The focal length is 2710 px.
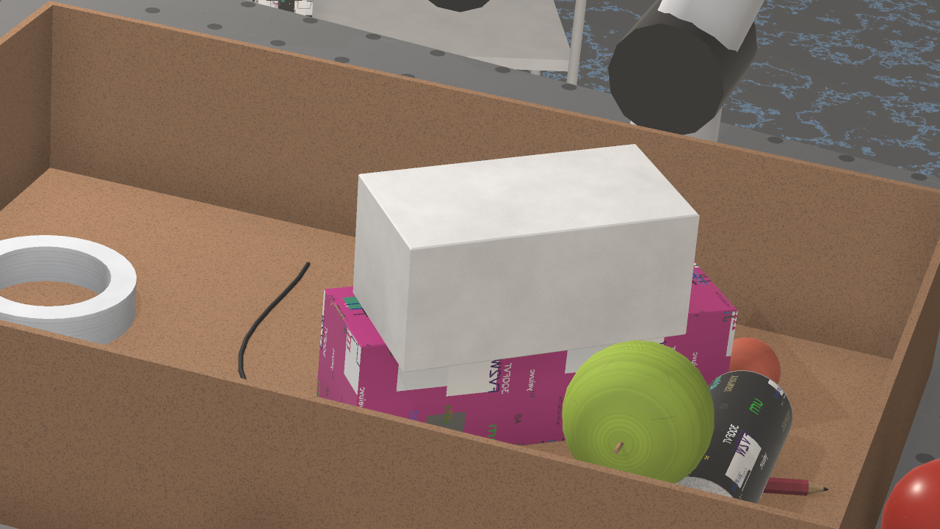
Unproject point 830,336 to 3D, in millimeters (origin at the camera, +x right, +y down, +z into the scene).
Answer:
(224, 44, 1681)

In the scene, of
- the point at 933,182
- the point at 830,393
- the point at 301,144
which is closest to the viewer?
the point at 830,393

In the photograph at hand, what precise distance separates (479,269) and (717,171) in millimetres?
269

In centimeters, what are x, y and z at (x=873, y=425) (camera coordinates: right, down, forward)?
(20.3, 8.1, 136.7)

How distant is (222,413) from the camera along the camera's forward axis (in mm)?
1359

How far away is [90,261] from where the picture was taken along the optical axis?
1654mm

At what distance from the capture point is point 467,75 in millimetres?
2014

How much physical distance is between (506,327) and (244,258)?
0.993ft

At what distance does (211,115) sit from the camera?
175.3 centimetres

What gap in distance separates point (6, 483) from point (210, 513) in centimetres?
11.6

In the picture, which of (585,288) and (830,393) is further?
(830,393)

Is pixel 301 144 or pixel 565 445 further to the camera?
pixel 301 144

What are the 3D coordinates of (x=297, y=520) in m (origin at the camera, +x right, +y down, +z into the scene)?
(-0.087, 0.130, 1.372)

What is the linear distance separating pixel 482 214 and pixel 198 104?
353 millimetres

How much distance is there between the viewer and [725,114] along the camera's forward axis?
13.578 ft

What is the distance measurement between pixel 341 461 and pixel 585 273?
0.196 metres

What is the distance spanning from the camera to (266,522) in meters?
1.379

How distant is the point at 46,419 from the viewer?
1.395m

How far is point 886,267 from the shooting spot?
1.650m

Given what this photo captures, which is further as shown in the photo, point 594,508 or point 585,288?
point 585,288

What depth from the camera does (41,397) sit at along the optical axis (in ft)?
4.560

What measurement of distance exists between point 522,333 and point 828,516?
0.203 m

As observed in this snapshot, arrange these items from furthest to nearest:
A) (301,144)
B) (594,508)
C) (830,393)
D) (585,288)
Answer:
(301,144) → (830,393) → (585,288) → (594,508)
